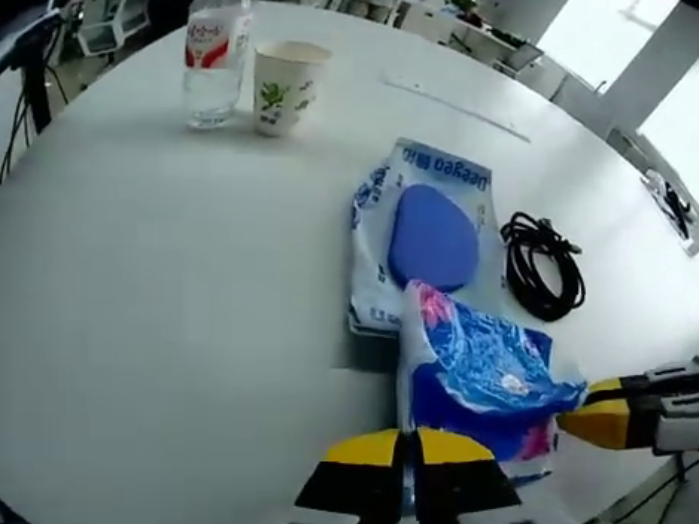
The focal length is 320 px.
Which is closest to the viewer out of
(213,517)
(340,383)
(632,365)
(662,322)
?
(213,517)

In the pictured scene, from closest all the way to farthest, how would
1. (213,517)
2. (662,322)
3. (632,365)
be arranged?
(213,517) → (632,365) → (662,322)

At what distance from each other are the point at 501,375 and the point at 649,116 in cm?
309.6

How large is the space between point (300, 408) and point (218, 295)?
0.08m

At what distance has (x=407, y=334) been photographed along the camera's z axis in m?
0.14

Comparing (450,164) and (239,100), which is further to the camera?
(239,100)

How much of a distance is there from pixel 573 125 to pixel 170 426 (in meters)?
1.21

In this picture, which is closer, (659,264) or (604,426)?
(604,426)

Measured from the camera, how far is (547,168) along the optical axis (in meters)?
0.43

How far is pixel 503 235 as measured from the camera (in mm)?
263

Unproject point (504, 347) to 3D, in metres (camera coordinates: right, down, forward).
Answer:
(0.094, 0.052, 0.170)

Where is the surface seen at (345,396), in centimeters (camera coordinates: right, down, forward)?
(-0.4, 7.2, 16.0)

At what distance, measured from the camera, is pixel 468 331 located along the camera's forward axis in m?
0.17

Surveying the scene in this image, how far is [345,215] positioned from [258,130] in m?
0.13

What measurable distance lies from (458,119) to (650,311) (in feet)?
1.39

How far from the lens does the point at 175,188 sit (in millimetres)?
215

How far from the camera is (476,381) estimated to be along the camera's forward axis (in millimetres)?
142

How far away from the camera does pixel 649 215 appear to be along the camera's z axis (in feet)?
1.99

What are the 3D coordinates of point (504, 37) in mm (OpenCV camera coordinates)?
(1481, -2487, 2441)

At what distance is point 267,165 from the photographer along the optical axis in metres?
0.25

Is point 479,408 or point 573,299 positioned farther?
point 573,299

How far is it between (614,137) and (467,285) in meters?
2.19

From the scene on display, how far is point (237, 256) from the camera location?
195 millimetres
